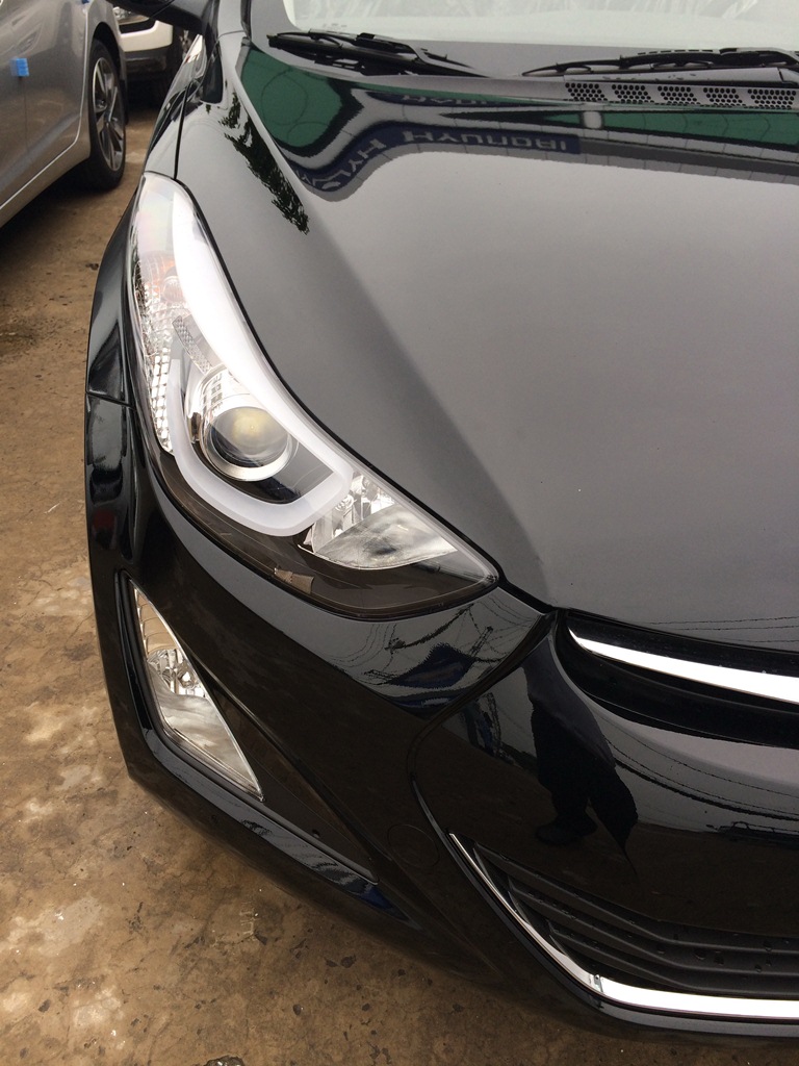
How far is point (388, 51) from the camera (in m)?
1.560
